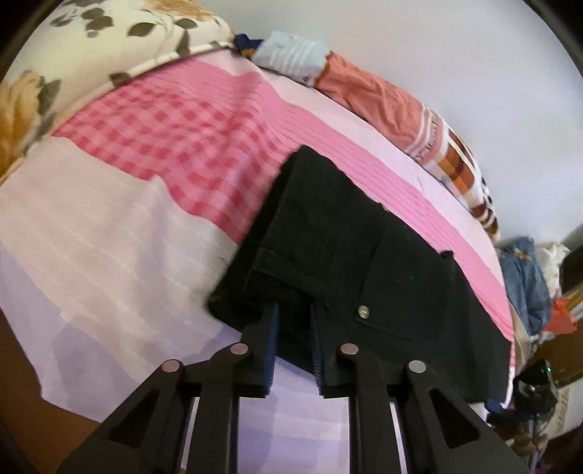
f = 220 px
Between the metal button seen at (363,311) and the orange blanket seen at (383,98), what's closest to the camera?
That would be the metal button.
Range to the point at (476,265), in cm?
41.7 centimetres from the camera.
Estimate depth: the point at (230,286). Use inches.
5.3 inches or so.
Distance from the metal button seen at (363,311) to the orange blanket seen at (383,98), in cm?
I get 47.3 centimetres.
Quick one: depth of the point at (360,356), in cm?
About 7.2 centimetres.
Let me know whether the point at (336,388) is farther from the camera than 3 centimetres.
yes
